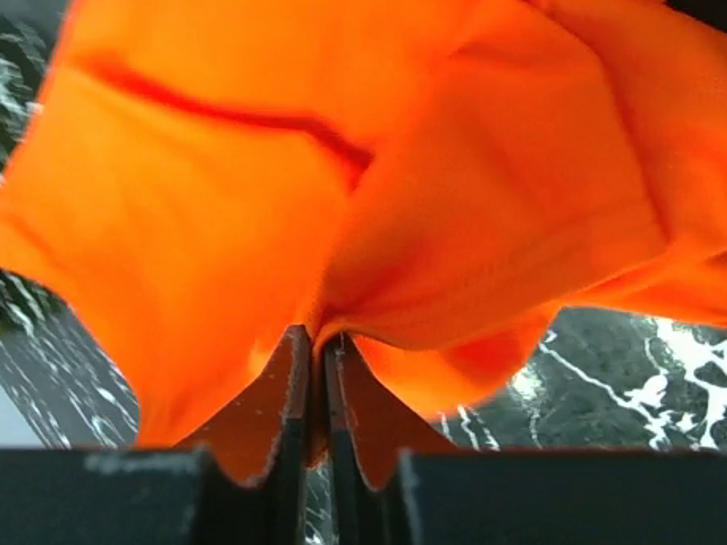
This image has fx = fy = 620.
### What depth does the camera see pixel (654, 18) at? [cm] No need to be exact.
about 17 cm

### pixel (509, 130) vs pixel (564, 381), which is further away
pixel (564, 381)

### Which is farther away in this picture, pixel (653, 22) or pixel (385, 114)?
pixel (385, 114)

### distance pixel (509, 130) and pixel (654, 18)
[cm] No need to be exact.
about 5 cm

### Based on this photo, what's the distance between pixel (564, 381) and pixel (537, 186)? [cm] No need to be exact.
about 12 cm

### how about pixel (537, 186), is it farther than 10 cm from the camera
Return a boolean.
true

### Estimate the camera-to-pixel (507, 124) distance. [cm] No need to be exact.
about 18 cm

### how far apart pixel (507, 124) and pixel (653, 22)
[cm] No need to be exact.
about 5 cm

